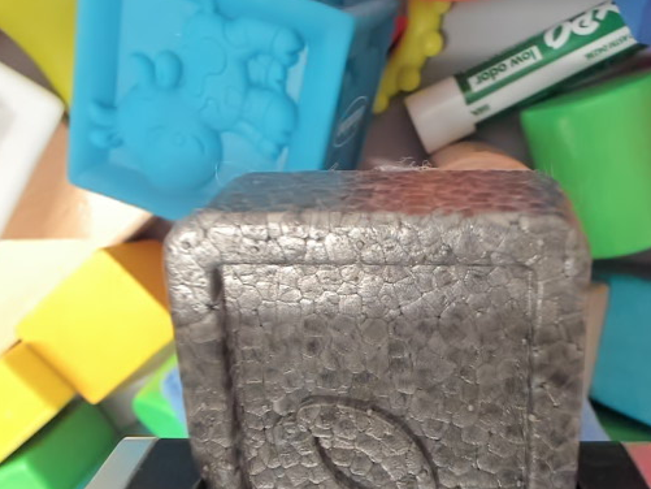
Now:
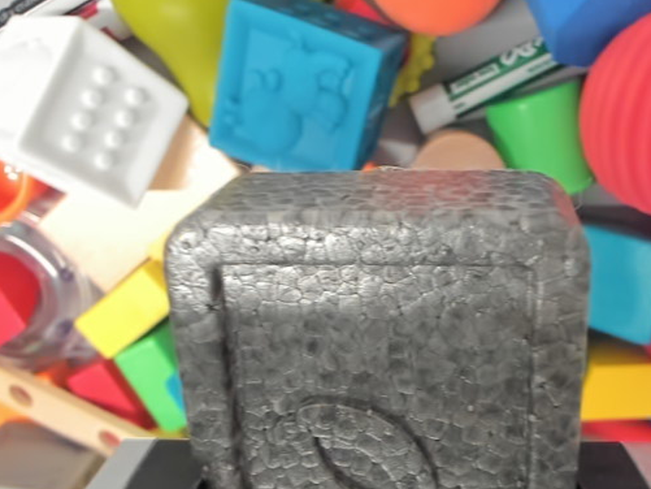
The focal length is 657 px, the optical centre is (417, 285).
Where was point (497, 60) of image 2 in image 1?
[538, 41]
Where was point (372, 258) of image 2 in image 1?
moved
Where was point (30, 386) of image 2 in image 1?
out of view
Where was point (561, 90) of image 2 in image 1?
[643, 83]
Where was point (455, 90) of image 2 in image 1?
[475, 86]
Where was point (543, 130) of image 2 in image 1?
[614, 148]
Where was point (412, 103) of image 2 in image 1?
[410, 106]
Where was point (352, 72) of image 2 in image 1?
[305, 53]
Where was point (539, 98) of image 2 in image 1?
[605, 97]
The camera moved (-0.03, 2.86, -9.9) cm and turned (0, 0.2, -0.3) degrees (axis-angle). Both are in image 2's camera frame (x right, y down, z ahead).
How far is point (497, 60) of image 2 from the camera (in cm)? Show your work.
Match in image 1: (538, 41)
Lens distortion: small
Without the rotation = (538, 41) rotated by (0, -0.2, 0.3) degrees = (537, 42)
Shift in x = 537 - 497 = 40 px
Pixels from centre = 537 - 417 = 120 px
Depth = (focal length * move right - pixels from centre * move ahead) / shift = (657 * (-0.03) - 120 * (-9.9)) / 40 = (-19.71 - (-1188)) / 40 = 1168.29 / 40 = 29.2 cm
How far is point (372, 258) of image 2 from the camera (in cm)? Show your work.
Match in image 1: it moved, so can't triangulate
Depth: about 8.1 cm
